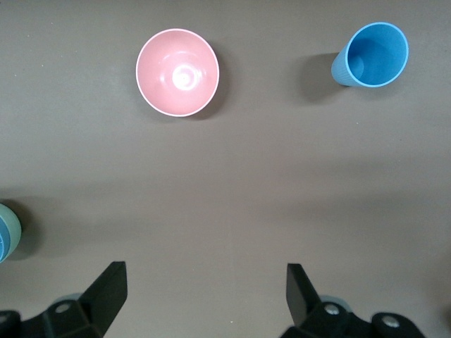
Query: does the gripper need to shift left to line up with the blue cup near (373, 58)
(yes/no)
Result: no
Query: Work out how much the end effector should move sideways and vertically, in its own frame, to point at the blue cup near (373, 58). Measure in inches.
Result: right by 9.7 inches, then up by 8.1 inches
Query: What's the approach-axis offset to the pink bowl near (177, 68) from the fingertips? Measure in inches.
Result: 13.2 inches
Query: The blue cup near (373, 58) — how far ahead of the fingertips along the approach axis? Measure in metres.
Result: 0.289 metres
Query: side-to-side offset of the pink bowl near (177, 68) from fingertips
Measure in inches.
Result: left by 2.8 inches
